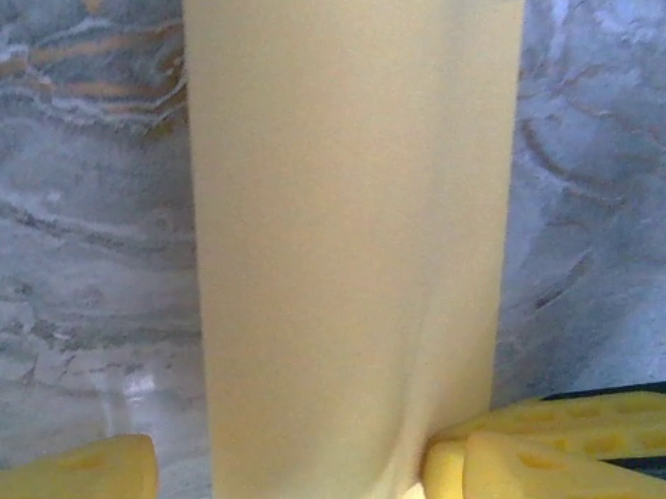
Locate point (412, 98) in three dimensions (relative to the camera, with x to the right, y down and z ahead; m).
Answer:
(0.012, -0.023, 0.085)

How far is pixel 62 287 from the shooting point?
0.281 feet

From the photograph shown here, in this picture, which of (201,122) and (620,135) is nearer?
(201,122)

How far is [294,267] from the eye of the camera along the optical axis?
83 millimetres

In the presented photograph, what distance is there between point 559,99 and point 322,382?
0.09 metres

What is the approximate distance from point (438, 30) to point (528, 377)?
0.11 m

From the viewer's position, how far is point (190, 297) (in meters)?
0.10

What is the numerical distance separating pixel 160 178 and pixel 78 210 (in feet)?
0.04

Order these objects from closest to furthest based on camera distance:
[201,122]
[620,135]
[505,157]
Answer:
[201,122] → [505,157] → [620,135]

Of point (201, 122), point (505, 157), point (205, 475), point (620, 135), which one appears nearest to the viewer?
point (201, 122)

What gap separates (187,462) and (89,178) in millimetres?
57

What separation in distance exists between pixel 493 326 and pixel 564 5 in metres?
0.08

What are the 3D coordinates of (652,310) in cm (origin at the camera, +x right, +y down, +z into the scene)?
(10.5, 2.0, 19.0)

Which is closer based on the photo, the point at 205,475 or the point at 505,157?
the point at 205,475

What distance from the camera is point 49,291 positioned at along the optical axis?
85mm

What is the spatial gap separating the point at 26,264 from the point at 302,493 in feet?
0.20

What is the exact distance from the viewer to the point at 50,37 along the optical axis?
7.6 cm

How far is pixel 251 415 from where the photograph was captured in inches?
3.70

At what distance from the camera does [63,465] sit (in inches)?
2.99

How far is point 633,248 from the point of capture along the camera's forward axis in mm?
173

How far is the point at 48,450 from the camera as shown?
9.1cm

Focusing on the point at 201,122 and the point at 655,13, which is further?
the point at 655,13

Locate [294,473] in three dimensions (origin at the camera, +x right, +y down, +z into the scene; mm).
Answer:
(-7, 40, 98)
